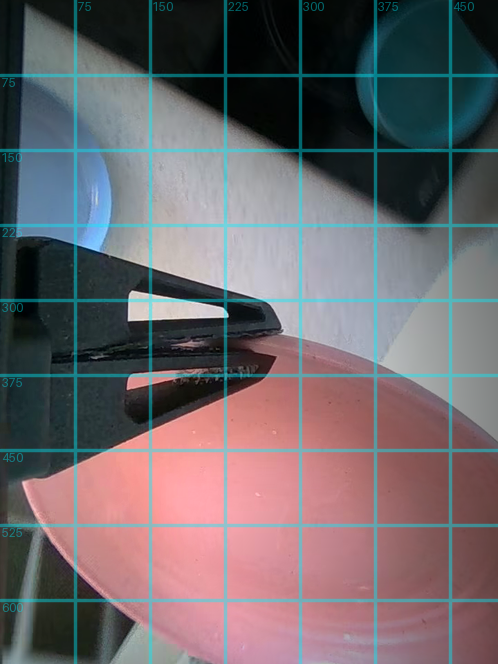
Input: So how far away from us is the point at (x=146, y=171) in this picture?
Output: Looks like 41.1 centimeters.
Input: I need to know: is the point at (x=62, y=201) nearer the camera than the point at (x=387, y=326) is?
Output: yep
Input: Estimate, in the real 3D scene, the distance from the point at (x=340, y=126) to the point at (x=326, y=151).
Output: Best guess: 2.7 centimeters.
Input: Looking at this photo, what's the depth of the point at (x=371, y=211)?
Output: Looks like 46.7 centimeters.
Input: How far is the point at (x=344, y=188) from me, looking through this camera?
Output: Around 45.0 centimeters.
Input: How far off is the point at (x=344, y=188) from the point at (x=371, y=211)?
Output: The distance is about 4.1 centimeters.
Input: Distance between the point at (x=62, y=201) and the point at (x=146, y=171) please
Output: It's about 8.6 centimeters.
